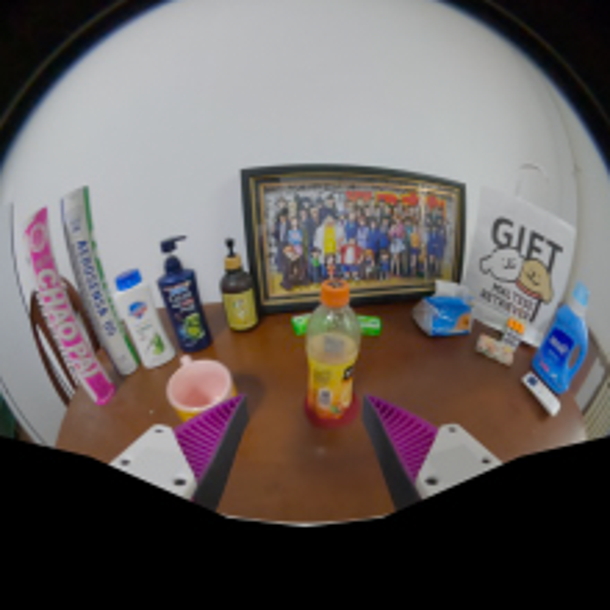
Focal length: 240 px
The estimated distance from the surface at x=120, y=334 to the counter at x=300, y=475 is 16.6 inches.
The distance between the lens and the counter at x=300, y=475 is 10.4 inches.
Along the optical axis, the surface at x=286, y=339 is offset behind the surface at x=425, y=367 by 4.0 inches.
The camera's distance to the surface at x=128, y=275 comes out to 13.8 inches.
The distance between the lens and the surface at x=120, y=334 is 15.0 inches.
Going straight from the surface at x=237, y=372 to the surface at x=217, y=209 covers 15.8 inches.
